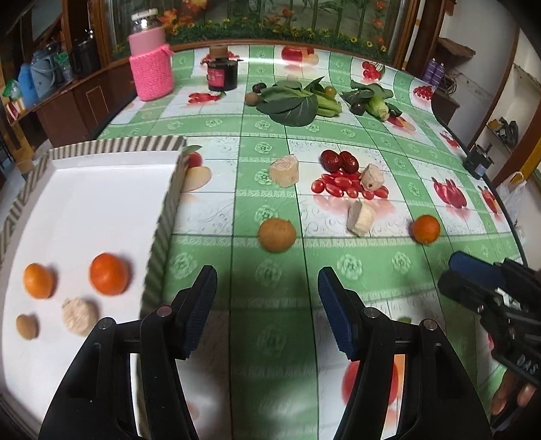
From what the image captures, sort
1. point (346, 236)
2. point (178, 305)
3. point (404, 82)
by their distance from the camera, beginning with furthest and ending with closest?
point (404, 82) > point (346, 236) > point (178, 305)

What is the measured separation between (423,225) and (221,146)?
236 mm

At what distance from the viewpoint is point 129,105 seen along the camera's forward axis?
30.3 centimetres

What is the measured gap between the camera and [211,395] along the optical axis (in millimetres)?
100

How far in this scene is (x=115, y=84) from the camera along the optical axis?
81.1cm

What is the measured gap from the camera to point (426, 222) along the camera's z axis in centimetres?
16.7

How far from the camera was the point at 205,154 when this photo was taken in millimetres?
226

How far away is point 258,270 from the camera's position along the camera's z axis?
157 millimetres

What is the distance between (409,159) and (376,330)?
304 mm

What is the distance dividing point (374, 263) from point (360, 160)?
0.460 feet

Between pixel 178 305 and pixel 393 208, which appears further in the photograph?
pixel 393 208

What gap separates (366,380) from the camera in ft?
0.143

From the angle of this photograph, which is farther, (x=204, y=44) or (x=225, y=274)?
(x=204, y=44)

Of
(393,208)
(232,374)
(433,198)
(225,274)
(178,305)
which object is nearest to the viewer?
(178,305)

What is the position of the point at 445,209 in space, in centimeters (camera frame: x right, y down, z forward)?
(24.1, -1.4, 22.0)

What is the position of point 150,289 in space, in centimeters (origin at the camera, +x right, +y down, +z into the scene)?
(-7.5, 4.3, 11.4)

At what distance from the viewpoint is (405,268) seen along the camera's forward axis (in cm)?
16.7

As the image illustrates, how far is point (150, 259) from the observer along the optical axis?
0.114m

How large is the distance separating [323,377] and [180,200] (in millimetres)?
190

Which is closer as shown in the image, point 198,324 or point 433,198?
point 198,324

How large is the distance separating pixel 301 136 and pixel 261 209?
132 mm

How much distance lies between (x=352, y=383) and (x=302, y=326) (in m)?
0.060

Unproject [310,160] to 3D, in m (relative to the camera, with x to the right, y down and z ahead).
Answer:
(0.046, -0.068, 0.234)
